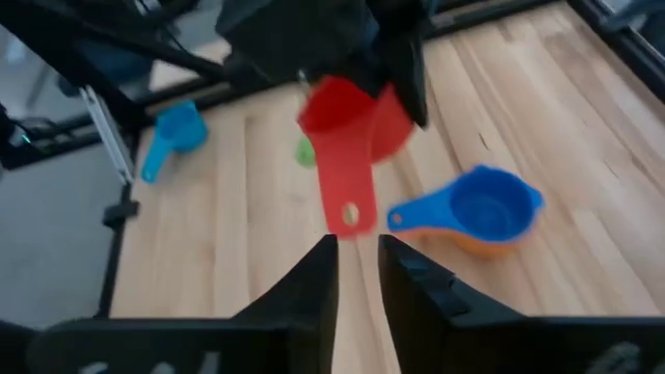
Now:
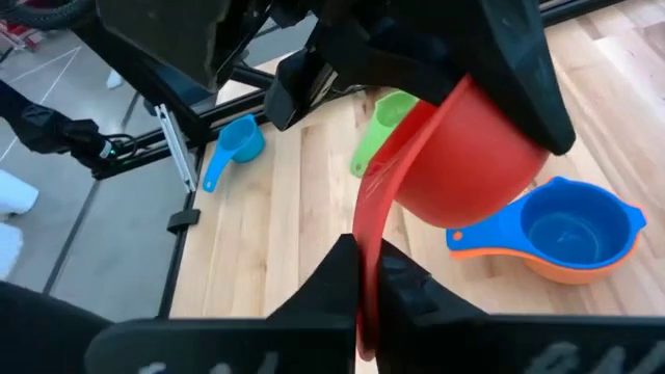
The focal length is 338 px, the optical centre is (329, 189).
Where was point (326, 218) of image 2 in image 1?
[274, 208]
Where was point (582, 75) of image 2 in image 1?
[496, 71]
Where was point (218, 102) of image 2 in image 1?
[152, 86]
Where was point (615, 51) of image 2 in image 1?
[522, 53]
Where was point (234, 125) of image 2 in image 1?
[173, 111]
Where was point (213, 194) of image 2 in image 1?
[153, 186]
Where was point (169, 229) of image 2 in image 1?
[104, 222]
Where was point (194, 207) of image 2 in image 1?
[132, 199]
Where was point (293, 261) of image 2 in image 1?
[242, 251]
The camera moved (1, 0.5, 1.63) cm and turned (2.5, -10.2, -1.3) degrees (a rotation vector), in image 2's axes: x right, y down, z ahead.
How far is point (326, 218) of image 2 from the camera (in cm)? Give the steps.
Match in image 1: (274, 208)
Lens distortion: small
Corrected for the turn = (274, 208) rotated by (-2.5, 10.2, 1.3) degrees = (334, 222)
Shift in x = 334 - 326 = 8 px, too small to triangulate
Depth by eye: about 44.1 cm
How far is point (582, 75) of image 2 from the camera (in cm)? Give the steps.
Match in image 1: (496, 71)
Lens distortion: small
Corrected for the turn = (496, 71) rotated by (-2.5, 10.2, 1.3) degrees = (579, 80)
Shift in y = 80 - 75 = 5 px, too small to triangulate
Depth by eye: about 41.1 cm
